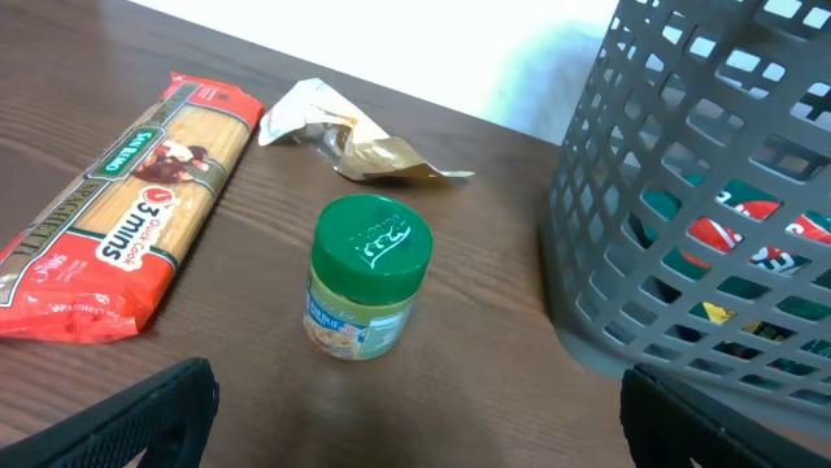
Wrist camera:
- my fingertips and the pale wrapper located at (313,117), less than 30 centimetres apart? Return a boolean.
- False
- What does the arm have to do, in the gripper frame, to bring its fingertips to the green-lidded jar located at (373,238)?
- Left by 2.4 centimetres, down by 3.0 centimetres, forward by 13.2 centimetres
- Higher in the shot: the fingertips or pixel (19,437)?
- The fingertips
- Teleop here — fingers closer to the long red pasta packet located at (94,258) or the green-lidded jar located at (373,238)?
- Nearer: the green-lidded jar
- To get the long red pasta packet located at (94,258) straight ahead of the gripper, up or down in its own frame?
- Down
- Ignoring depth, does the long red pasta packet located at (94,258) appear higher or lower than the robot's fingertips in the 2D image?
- Higher
